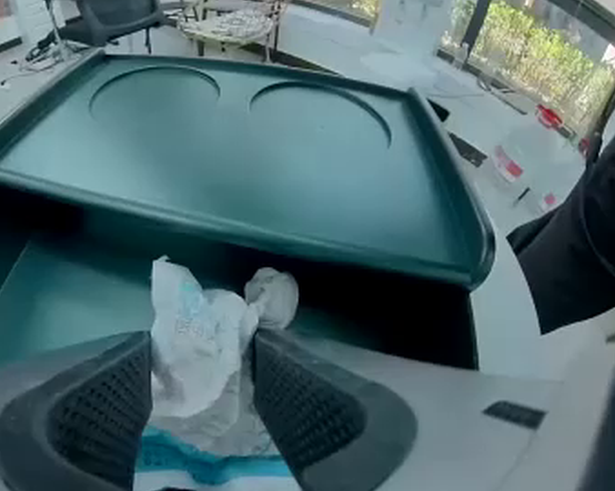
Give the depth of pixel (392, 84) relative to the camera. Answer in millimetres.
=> 1733 millimetres
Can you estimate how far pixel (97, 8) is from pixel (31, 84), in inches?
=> 54.7 inches
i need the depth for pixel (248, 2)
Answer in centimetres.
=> 193.9 centimetres
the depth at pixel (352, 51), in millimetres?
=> 1999 millimetres
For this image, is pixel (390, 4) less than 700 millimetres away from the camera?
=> no
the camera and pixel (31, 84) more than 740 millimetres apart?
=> yes
